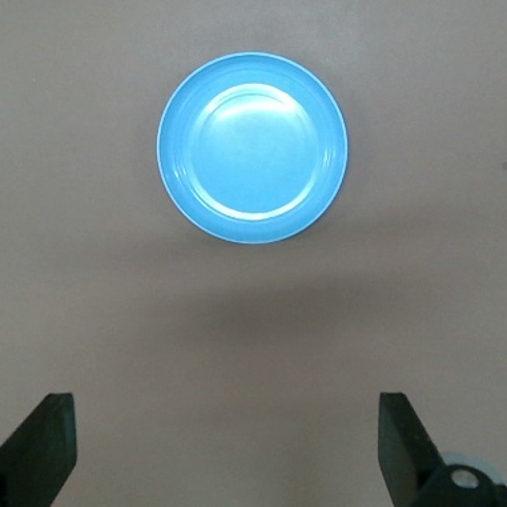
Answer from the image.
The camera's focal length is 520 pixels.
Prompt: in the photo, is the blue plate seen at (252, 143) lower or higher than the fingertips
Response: higher

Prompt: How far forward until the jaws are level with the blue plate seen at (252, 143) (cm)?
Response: about 39.5 centimeters

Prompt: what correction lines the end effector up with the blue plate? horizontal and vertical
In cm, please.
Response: 0.0 centimeters to the right; 9.8 centimeters up

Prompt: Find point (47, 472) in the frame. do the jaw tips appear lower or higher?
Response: higher

